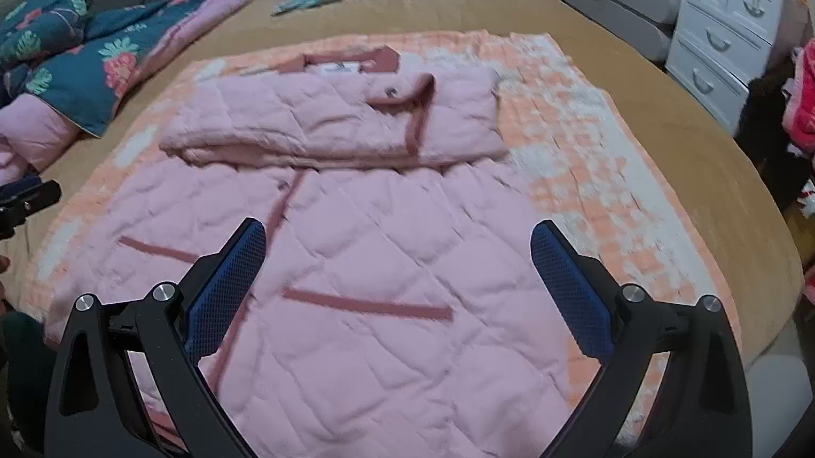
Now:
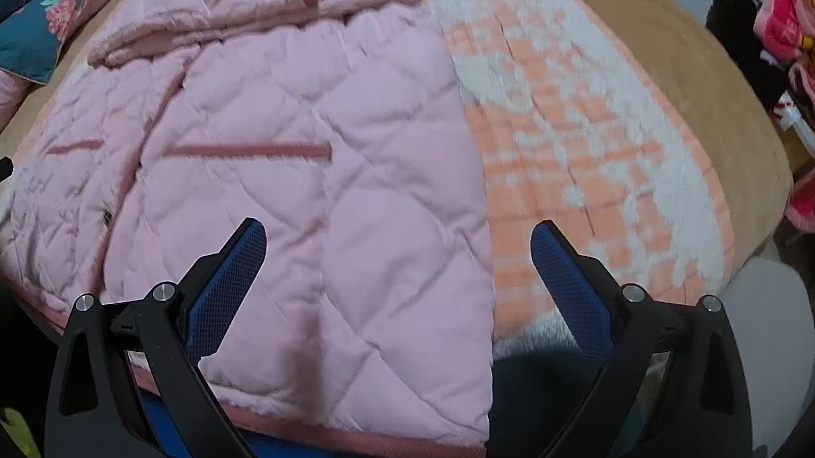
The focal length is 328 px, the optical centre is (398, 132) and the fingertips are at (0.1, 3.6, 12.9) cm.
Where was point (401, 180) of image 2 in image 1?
[510, 340]
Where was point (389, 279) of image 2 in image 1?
[503, 411]
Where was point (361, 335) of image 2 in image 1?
[480, 447]
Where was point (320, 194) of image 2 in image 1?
[447, 349]
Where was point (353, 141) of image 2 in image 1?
[471, 307]
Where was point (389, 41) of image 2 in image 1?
[489, 205]
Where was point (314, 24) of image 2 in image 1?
[413, 171]
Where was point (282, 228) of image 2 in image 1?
[418, 376]
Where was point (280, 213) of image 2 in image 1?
[415, 364]
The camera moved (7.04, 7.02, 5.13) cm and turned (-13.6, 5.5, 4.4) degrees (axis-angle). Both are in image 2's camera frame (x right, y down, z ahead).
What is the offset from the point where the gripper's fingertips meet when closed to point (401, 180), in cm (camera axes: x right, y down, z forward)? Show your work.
Match in image 1: (510, 340)
Lens distortion: too large to triangulate
Depth ≈ 18.6 cm
Right of the camera = (x − centre x) × depth / focal length = (401 − 398) × 18.6 / 328 = 0.2 cm
Down from the camera = (y − centre y) × depth / focal length = (180 − 132) × 18.6 / 328 = 2.7 cm
From the fingertips = (right, down, depth) − fingertips = (0.2, 2.7, 18.6) − (0.1, 3.6, 12.9) = (0.1, -0.9, 5.7) cm
Between the fingers? no
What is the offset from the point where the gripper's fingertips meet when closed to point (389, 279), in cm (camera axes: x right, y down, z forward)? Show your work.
Match in image 1: (503, 411)
Lens distortion: too large to triangulate
Depth ≈ 14.6 cm
Right of the camera ≈ -0.4 cm
Down from the camera ≈ 7.0 cm
From the fingertips = (right, down, depth) − fingertips = (-0.4, 7.0, 14.6) − (0.1, 3.6, 12.9) = (-0.5, 3.4, 1.7) cm
Between the fingers? no
